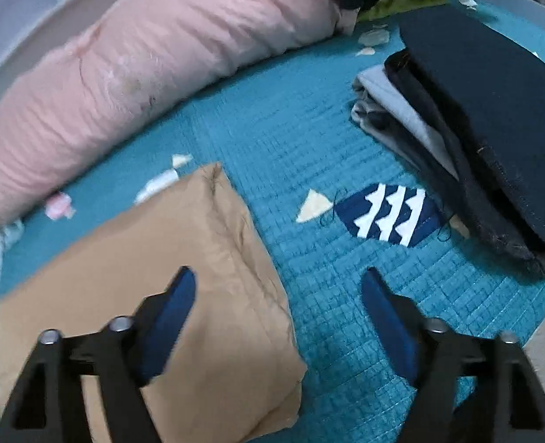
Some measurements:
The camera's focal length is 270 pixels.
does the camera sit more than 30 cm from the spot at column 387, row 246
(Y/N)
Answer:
N
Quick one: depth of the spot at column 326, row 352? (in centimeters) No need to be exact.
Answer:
18 cm
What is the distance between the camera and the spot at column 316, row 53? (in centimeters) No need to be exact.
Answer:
44 cm
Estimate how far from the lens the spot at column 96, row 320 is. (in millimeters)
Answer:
219 mm
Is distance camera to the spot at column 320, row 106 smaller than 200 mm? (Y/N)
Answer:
N
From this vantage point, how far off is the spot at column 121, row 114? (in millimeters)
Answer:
386 mm
